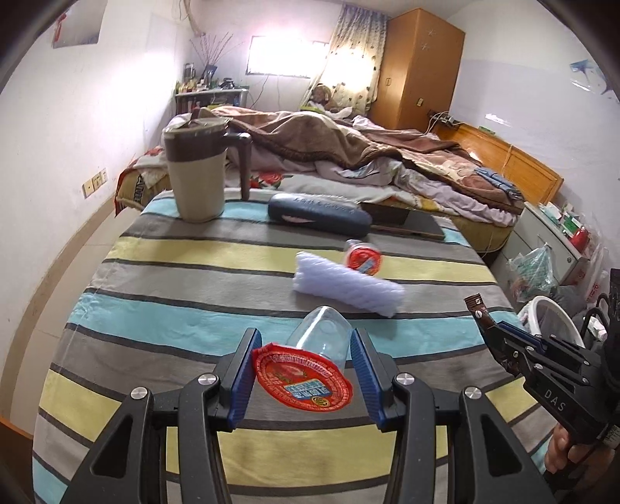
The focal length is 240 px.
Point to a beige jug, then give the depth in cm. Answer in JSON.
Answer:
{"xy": [198, 171], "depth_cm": 25.1}

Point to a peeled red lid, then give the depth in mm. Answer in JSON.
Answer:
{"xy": [302, 382], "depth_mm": 93}

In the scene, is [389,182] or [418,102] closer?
[389,182]

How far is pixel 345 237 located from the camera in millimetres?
323

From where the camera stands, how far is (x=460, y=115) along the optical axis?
59.51 inches

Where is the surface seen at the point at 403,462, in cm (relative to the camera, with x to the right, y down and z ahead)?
(2.3, 4.5, 4.0)

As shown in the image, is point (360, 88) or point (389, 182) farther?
point (360, 88)

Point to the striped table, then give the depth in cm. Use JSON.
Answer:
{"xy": [194, 295], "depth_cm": 21.3}

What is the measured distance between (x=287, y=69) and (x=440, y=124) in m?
1.72

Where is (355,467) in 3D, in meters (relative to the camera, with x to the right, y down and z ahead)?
(0.033, 0.136, 0.123)

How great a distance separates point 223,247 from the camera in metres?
0.27

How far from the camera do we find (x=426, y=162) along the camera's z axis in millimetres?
1194

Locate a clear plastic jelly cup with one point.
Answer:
(322, 341)

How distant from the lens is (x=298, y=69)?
192.8 centimetres

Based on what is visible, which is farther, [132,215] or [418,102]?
[418,102]

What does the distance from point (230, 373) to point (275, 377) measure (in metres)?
0.02

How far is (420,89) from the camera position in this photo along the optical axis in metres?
1.53

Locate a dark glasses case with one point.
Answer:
(320,213)

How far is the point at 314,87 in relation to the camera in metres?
2.01

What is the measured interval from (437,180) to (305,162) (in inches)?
22.83

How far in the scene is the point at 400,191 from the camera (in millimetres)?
803

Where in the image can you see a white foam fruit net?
(349,285)

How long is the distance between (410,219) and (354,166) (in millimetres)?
496
